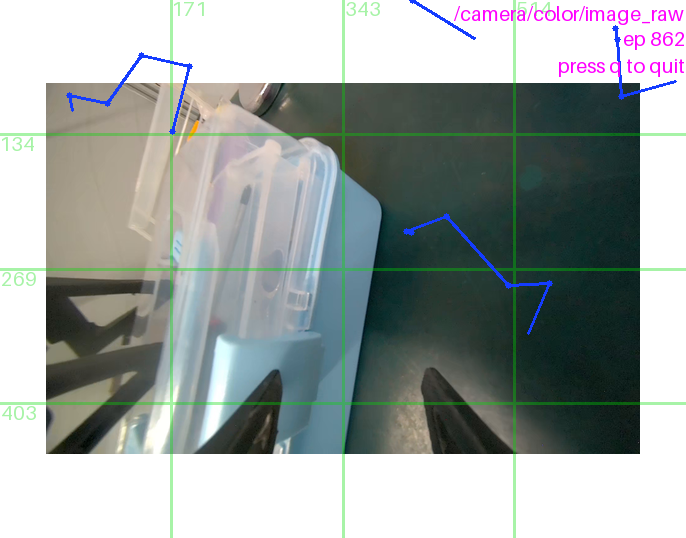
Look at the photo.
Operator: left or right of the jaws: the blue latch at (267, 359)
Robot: Left.
